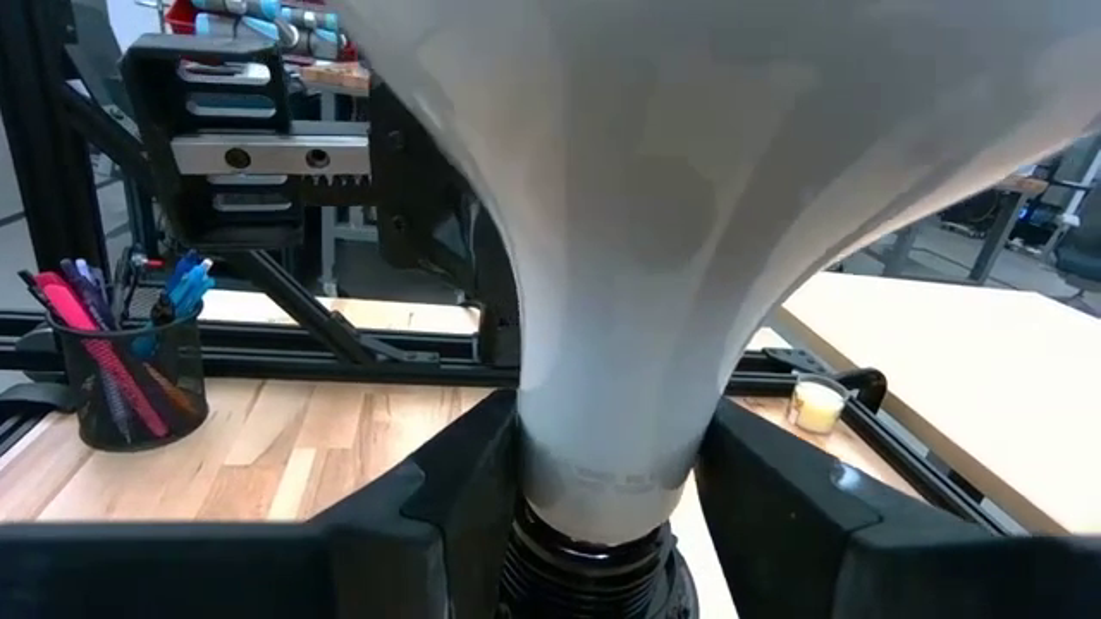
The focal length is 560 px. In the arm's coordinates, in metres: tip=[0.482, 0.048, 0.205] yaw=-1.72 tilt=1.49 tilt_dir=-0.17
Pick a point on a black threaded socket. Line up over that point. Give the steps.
Black threaded socket: at (585, 569)
Going straight down, the gripper lands: below the image
Gap right in the image ~ -0.002 m
Gap up in the image ~ -0.022 m, after correcting for the viewing angle (in raw pixels, the point is above the landing spot)
Image right, in the arm's axes = (cos(yaw), sin(yaw)) = (cos(-1.72), sin(-1.72)) = (-0.149, -0.989)
Image up, in the arm's axes = (-sin(yaw), cos(yaw)) = (0.989, -0.149)
Move = gap right * image right + gap up * image up = -0.002 * (-0.149, -0.989) + (-0.022) * (0.989, -0.149) = (-0.021, 0.005) m
New position = tip + move = (0.482, 0.048) + (-0.021, 0.005) = (0.461, 0.053) m
Distance to move = sqrt((-0.021)**2 + 0.005**2) = 0.022 m
Lined up before moving (within 0.02 m)? 0.022 >= 0.02, so no
